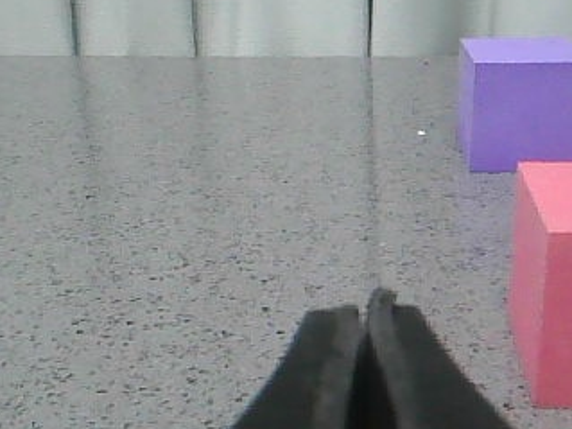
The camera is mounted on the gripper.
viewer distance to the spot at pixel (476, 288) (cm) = 34.0
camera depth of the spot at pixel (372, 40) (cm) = 70.9
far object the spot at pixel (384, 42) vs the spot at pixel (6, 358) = spot at pixel (384, 42)
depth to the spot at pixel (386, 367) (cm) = 10.2
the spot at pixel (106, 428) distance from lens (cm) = 27.2
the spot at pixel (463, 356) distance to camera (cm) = 29.7
